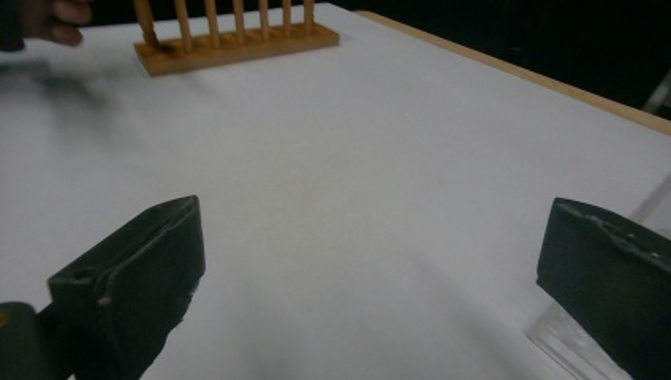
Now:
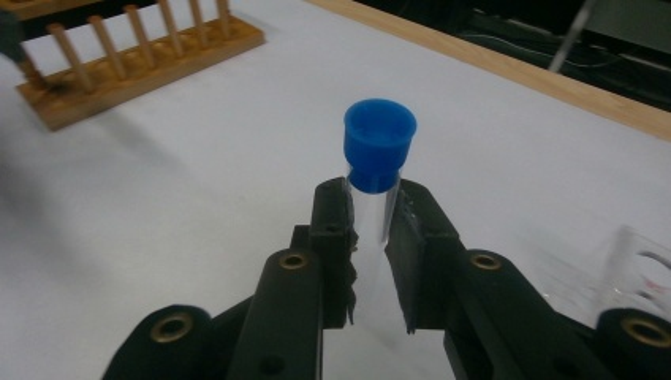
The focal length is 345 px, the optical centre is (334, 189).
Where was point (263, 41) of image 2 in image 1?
[337, 44]
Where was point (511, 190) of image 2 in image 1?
[562, 176]
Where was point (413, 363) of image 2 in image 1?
[439, 286]
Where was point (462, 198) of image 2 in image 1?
[509, 174]
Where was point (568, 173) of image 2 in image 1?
[628, 173]
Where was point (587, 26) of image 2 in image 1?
[665, 101]
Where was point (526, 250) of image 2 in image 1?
hidden
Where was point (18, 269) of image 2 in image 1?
[105, 156]
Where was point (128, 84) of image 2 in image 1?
[220, 53]
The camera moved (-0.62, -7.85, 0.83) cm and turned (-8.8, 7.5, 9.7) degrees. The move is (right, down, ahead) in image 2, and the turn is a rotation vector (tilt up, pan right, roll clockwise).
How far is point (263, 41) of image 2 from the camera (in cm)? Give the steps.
In image 1: (337, 44)
Lens distortion: small
Without the rotation = (337, 44) rotated by (8.8, -7.5, -9.7) degrees = (258, -20)
Shift in y = -20 - 41 = -61 px
Pixels from centre = -20 - 189 = -209 px
Depth = (focal length * move down - pixels from centre * move ahead) / shift = (345 * (-7.85) - (-209) * 0.83) / (-61) = (-2708.25 - (-173.47)) / (-61) = -2534.78 / (-61) = 41.6 cm
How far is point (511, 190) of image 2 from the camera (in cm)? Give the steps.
In image 1: (562, 176)
Lens distortion: small
Without the rotation = (562, 176) rotated by (8.8, -7.5, -9.7) degrees = (497, 92)
Shift in y = 92 - 190 = -98 px
Pixels from centre = 92 - 189 = -97 px
Depth = (focal length * move down - pixels from centre * move ahead) / shift = (345 * (-7.85) - (-97) * 0.83) / (-98) = (-2708.25 - (-80.51)) / (-98) = -2627.74 / (-98) = 26.8 cm
